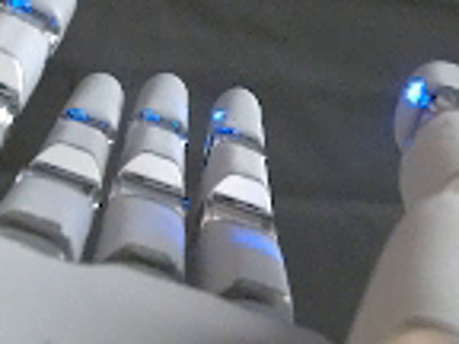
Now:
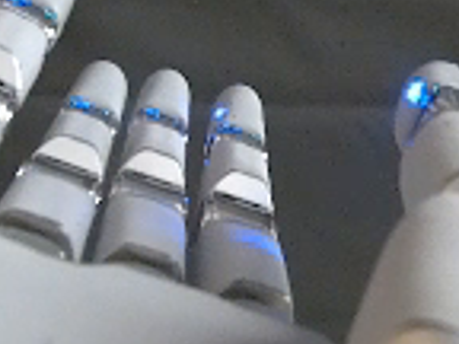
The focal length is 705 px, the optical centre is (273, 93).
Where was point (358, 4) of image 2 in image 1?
[370, 102]
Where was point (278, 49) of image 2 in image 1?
[291, 144]
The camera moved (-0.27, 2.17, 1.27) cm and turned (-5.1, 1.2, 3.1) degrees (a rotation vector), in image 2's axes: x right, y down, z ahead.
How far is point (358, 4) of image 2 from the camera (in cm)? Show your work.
Match in image 1: (370, 102)
Lens distortion: small, but non-square pixels can throw off triangulation
Estimated depth: about 68.8 cm
